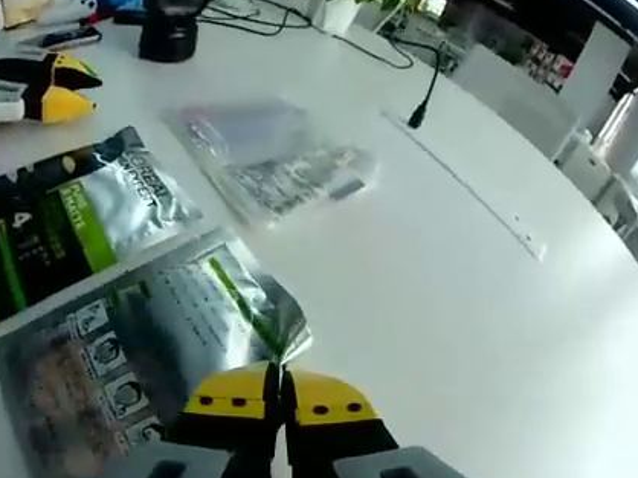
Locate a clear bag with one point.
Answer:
(269, 164)

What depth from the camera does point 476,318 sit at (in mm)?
234

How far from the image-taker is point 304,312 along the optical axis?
0.188 m

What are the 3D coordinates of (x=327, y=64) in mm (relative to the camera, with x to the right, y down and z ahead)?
(19, -304, 511)

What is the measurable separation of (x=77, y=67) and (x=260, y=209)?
0.733ft

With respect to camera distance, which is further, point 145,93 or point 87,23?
point 87,23

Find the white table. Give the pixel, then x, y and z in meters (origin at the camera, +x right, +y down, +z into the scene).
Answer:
(504, 321), at (0.161, 0.074, 0.242)

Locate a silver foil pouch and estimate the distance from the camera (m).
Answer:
[138,344], 0.136 m

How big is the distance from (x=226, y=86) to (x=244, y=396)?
0.352 meters

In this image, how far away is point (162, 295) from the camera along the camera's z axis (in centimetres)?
15.8

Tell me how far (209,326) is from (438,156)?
1.199 ft

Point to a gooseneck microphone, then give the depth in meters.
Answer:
(417, 116), 0.425 meters

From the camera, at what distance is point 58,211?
157mm

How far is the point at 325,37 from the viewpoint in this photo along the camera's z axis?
0.678m

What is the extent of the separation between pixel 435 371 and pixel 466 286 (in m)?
0.093

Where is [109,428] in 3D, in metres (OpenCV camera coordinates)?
(-0.091, 0.089, 0.105)

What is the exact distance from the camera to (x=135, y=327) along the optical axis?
0.460ft

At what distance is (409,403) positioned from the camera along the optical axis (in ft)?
0.557

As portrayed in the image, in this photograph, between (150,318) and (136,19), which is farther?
(136,19)

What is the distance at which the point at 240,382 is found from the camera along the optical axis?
0.092 m

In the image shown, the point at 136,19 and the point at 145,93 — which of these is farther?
the point at 136,19
